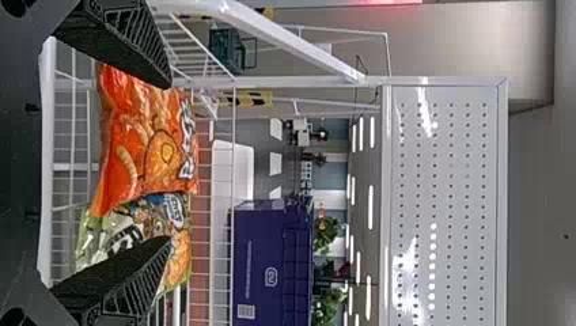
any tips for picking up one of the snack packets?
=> Grip it gently across the middle so you don't crush what's inside or burst the packet.
What is the distance between the camera and the spot at x=356, y=273, in meters?
=> ~8.16 metres
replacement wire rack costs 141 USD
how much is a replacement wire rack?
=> A replacement wire rack costs 141 USD.
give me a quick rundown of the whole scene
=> The view is turned sideways and shows a white wire rack with snack bags on it, with two black ribbed gripper fingers at the edge. Behind it are a dark blue box, some green plants and a bright room, and a perforated white metal panel fills much of the right side.
Along the camera's optical axis, how much farther is the spot at x=518, y=220 than the spot at x=290, y=230, in meters?
=> ~1.14 metres
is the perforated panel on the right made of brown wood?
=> No, it's white and looks like metal.
How much deeper does the spot at x=559, y=234 sit in the image than the orange bag at x=143, y=139, in meters?
=> ~1.57 metres
